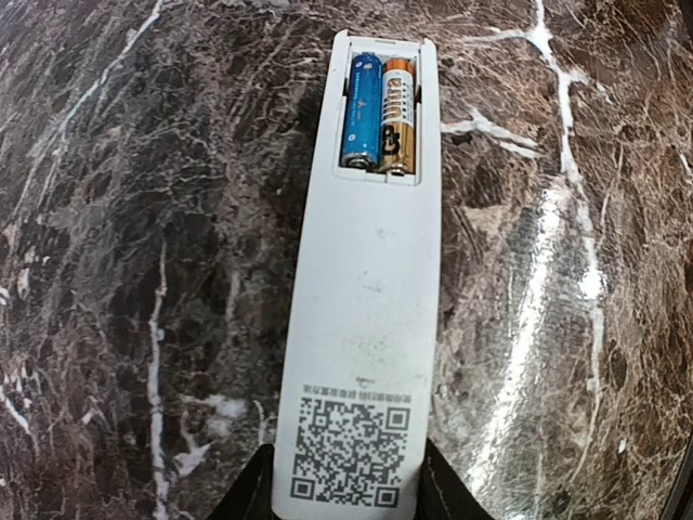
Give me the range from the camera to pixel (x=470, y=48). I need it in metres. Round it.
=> 0.14 metres
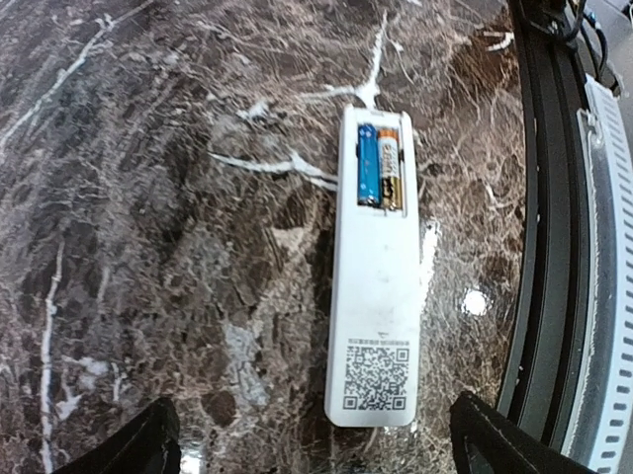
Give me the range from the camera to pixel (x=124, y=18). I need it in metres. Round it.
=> 0.21 metres
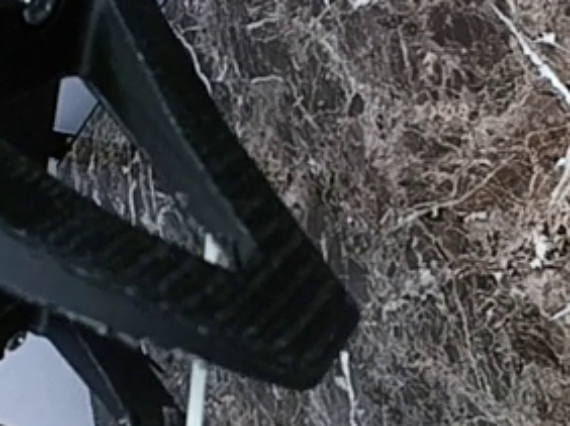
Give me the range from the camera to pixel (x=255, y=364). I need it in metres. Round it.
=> 0.08 metres
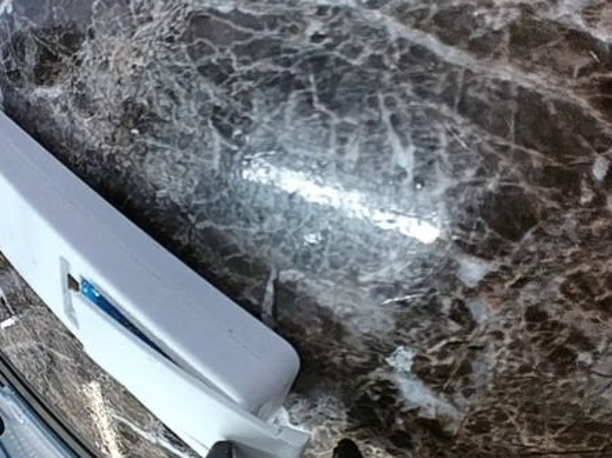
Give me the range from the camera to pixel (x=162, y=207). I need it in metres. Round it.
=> 0.11 metres
